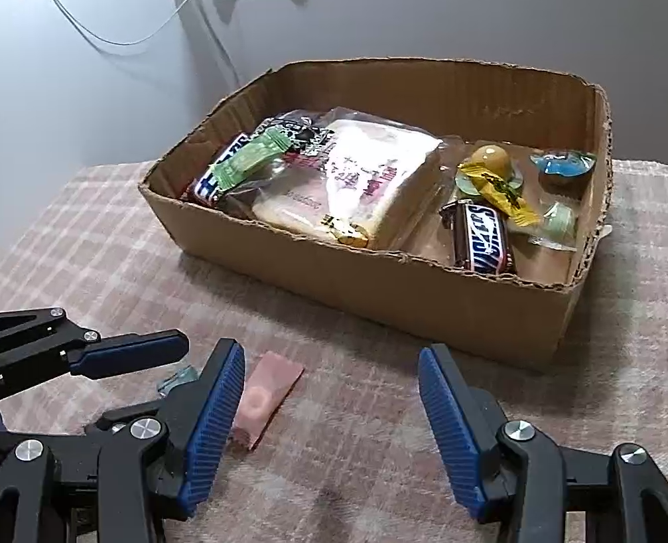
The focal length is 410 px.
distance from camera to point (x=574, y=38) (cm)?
48.2cm
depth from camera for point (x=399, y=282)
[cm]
15.4cm
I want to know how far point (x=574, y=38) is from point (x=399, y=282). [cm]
60.4cm
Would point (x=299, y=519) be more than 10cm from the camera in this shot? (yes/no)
yes
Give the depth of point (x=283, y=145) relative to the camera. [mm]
224mm
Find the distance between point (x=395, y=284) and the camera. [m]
0.156m
